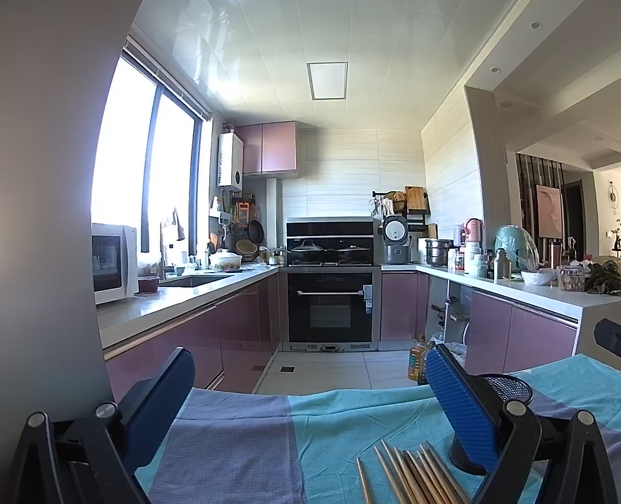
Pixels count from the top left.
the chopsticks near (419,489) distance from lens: 8 in
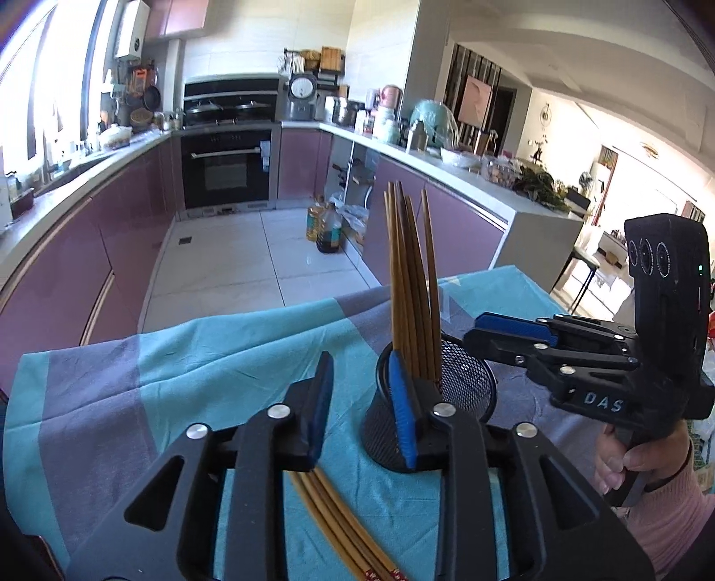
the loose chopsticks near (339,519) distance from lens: 6 in
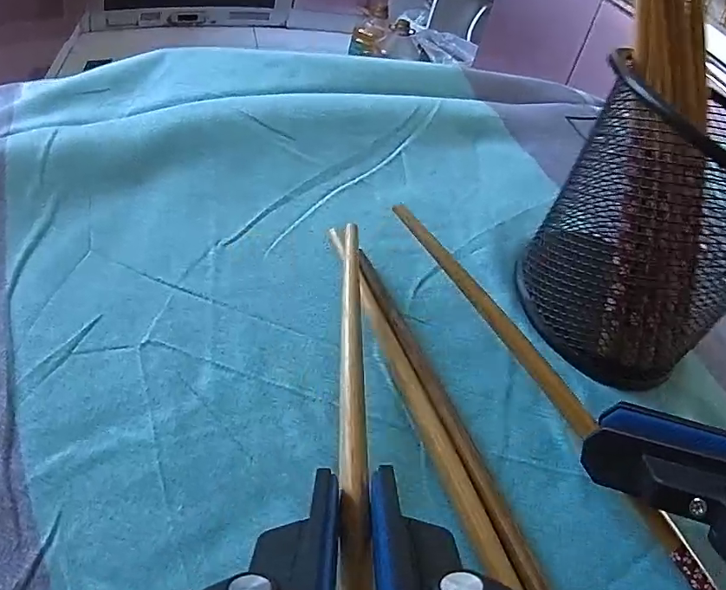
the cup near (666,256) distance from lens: 6 in
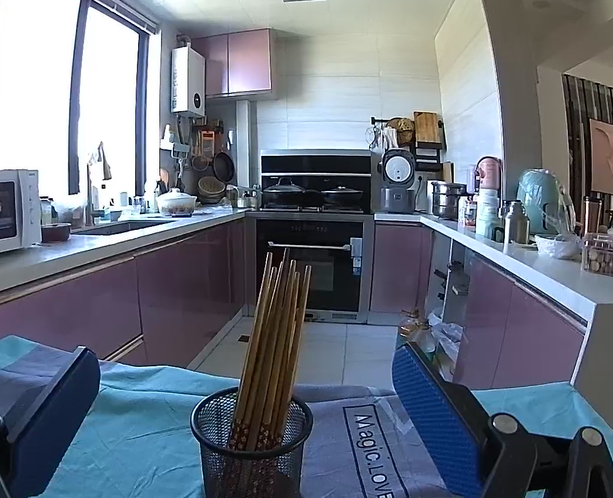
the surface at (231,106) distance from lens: 115 in
